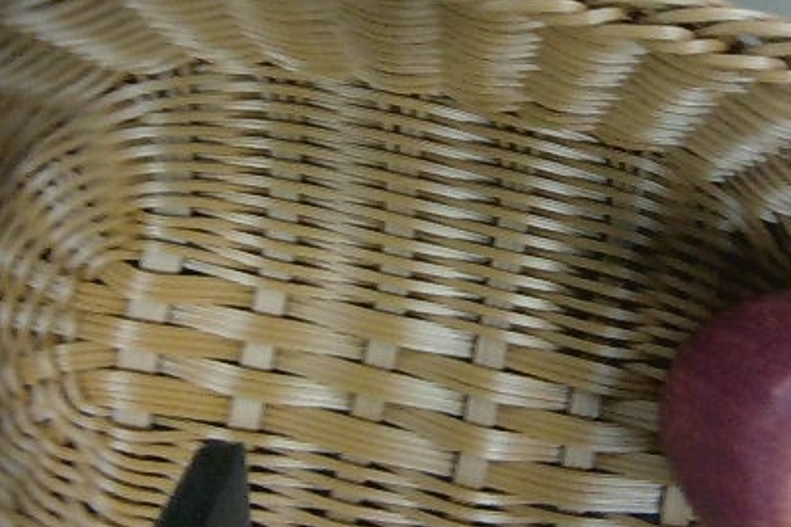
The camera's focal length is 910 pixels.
How much approach distance remains between the fingertips and the red apple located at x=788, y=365?
(A) 2.5 cm
(B) 1.2 cm
(C) 5.4 cm
(D) 11.8 cm
C
Relative to the gripper, is the red apple on the left?
(A) Yes
(B) No
B
